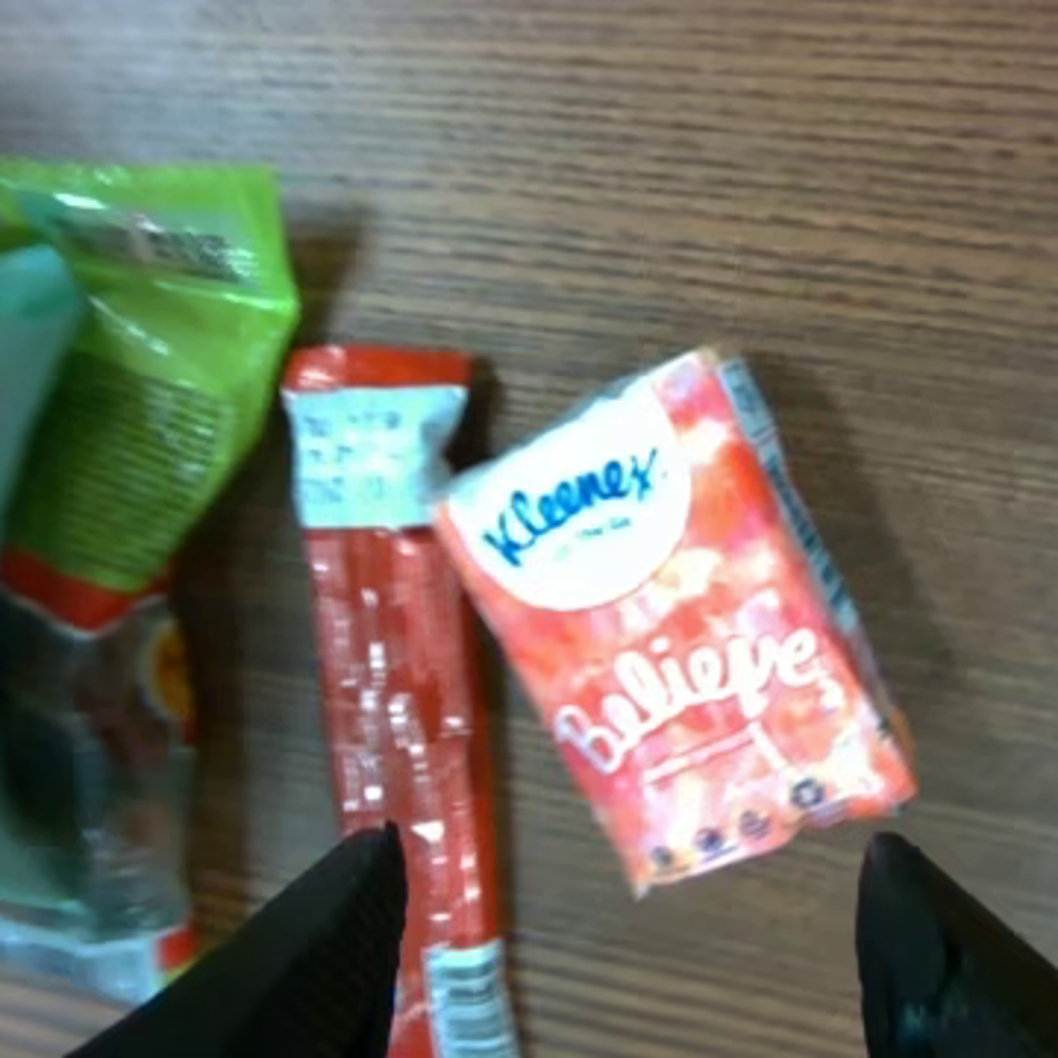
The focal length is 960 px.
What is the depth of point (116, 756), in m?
0.173
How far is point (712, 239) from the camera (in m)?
0.159
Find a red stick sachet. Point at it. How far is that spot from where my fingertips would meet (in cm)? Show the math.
Where the fingertips would meet: at (626, 876), depth ≈ 9.5 cm
Red stick sachet: at (404, 733), depth ≈ 17.3 cm
Ahead = object depth - fingertip depth = 17.3 - 9.5 = 7.8 cm
Right of the fingertips ≈ -4.1 cm
Down from the fingertips ≈ 0.3 cm
Total distance = √(ahead² + right² + down²) = √(7.8² + (-4.1)² + 0.3²) = 8.8 cm
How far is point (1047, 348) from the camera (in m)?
0.152
